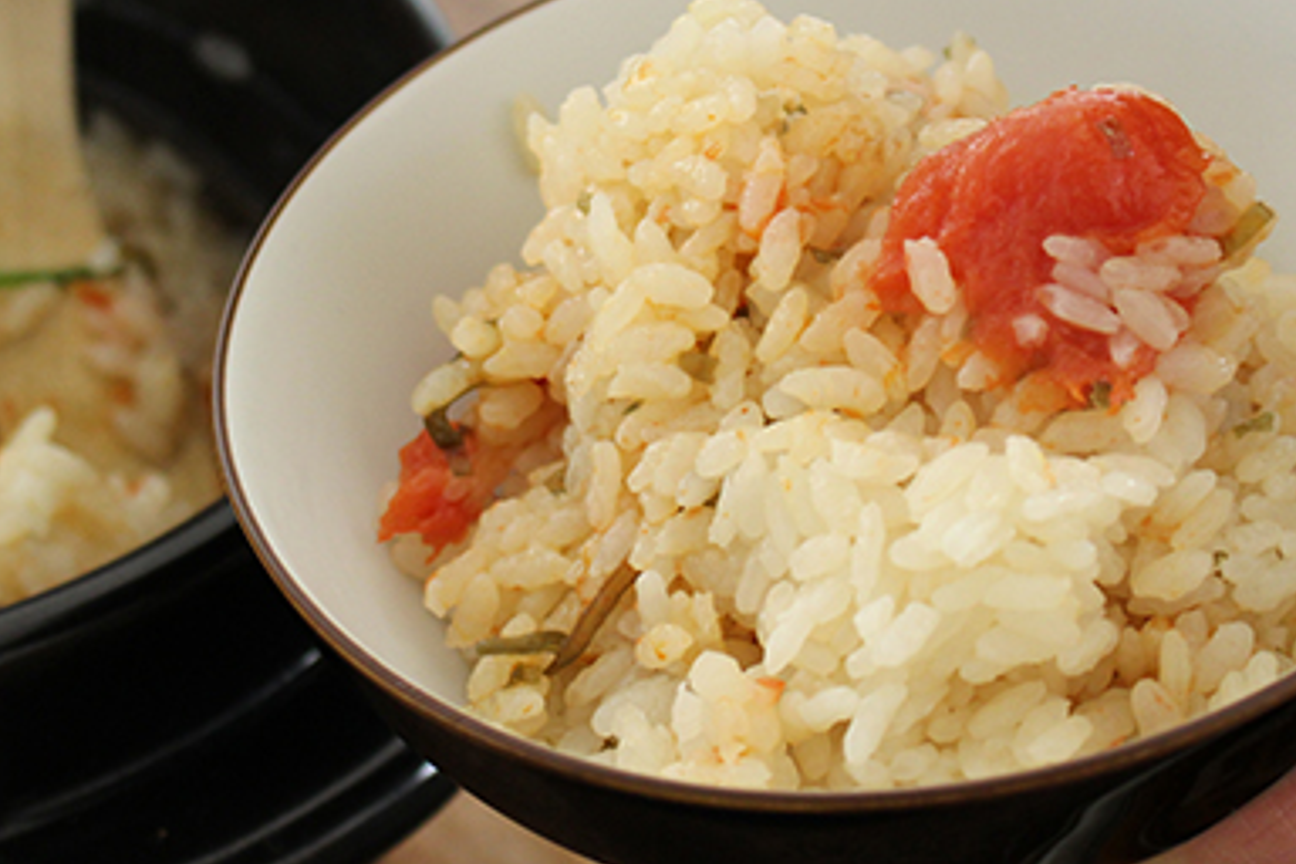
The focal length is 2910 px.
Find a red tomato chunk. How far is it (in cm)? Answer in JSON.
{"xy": [1041, 200], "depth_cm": 29.2}
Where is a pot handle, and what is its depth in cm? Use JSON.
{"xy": [204, 835], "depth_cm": 33.9}
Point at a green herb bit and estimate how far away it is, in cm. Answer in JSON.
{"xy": [48, 275], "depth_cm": 42.9}
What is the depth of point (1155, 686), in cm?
28.0
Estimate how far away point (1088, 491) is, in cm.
27.8
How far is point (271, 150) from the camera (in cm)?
46.6
